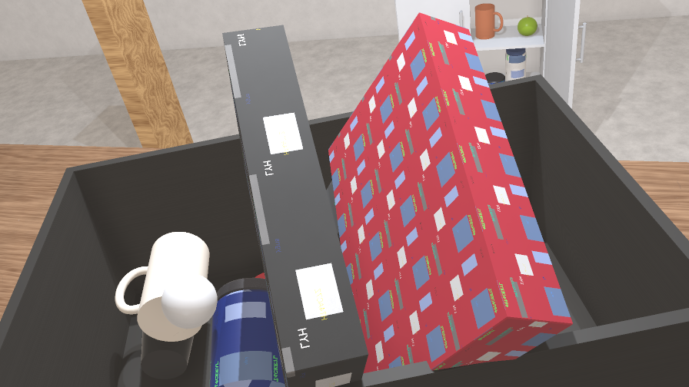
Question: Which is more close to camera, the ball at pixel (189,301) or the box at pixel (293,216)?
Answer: the box

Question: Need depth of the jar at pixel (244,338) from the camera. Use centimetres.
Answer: about 64.2 centimetres

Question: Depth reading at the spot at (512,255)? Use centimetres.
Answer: about 42.2 centimetres

